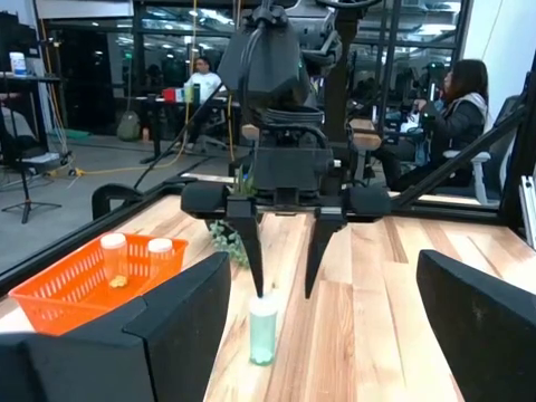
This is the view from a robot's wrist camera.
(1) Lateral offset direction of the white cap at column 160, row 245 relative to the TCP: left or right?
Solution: left
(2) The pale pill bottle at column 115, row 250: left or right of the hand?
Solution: left
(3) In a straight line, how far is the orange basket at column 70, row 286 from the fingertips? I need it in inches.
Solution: 15.1
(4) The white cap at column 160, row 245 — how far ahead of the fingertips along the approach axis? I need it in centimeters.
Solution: 28.1
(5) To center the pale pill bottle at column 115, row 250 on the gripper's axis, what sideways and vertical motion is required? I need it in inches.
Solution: left 8.7 and down 5.5
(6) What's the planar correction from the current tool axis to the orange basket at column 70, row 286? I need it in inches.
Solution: left 10.0 and down 6.3
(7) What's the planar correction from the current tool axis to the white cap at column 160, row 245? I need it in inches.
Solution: left 6.6 and down 5.2
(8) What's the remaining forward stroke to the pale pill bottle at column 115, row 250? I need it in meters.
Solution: 0.280
